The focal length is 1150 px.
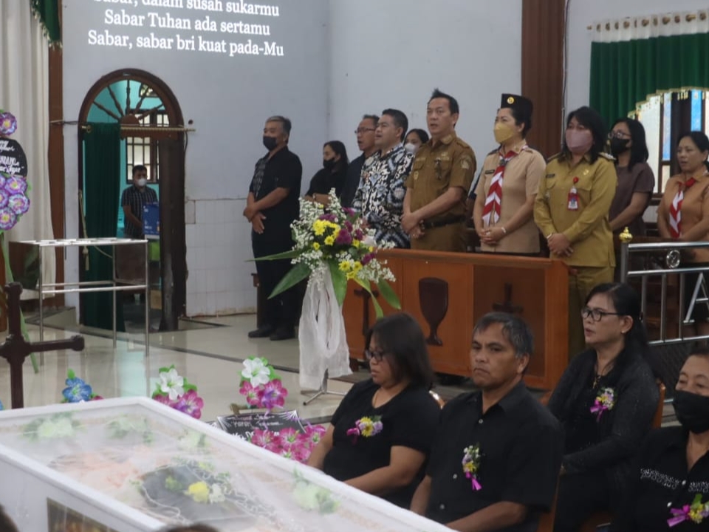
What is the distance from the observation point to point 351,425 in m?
3.69

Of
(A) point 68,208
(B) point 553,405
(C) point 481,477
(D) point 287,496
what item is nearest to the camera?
(D) point 287,496

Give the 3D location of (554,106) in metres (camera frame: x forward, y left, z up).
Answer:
(9.72, -1.69, 1.35)

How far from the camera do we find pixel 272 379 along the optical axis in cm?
451

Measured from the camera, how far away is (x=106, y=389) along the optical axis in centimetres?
724

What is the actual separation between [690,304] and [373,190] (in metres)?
2.34

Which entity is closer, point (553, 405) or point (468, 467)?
point (468, 467)

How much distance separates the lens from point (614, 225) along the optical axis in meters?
7.52

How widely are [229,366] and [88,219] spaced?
3015 mm

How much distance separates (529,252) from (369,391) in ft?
11.1

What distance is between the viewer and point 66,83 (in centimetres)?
1036

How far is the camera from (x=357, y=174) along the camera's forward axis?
941 centimetres

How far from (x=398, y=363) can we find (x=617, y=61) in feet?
20.3

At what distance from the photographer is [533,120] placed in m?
9.74

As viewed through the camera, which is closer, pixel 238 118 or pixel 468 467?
pixel 468 467

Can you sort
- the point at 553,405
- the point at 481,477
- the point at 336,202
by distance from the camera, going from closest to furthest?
1. the point at 481,477
2. the point at 553,405
3. the point at 336,202

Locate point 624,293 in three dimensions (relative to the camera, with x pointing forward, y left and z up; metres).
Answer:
(3.97, -0.93, -0.10)

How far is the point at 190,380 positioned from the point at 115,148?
3.62 meters

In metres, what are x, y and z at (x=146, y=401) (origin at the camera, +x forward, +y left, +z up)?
(3.37, 0.60, -0.39)

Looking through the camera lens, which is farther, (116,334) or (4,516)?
(116,334)

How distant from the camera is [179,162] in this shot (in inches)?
401

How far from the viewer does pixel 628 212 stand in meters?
7.47

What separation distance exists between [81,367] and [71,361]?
30 centimetres
